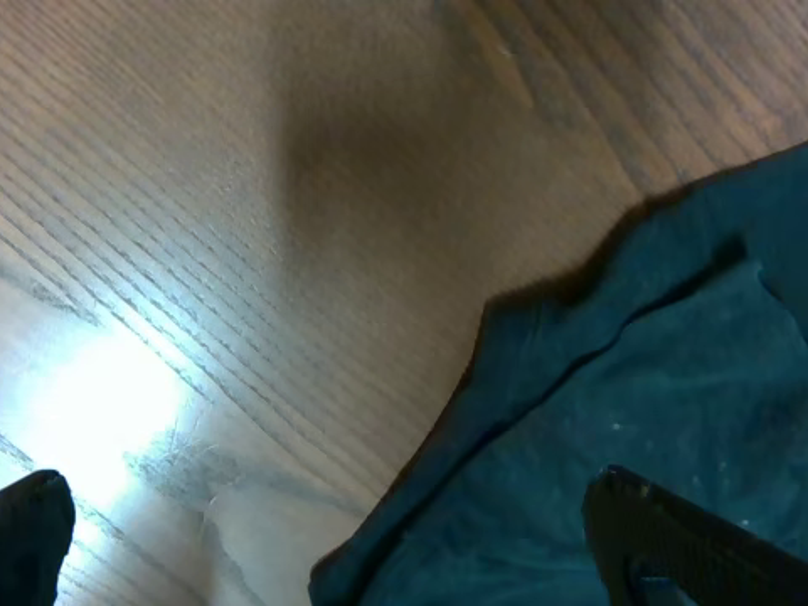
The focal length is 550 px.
Q1. Tool tip moves 2 inches along its heading. Still short of the dark fabric located at (687, 379) afterwards? Answer yes or no.
A1. Yes

Q2. Which way must you shift to be aligned with the dark fabric located at (687, 379): left or right? Tell me briefly.
A2. Should be right.

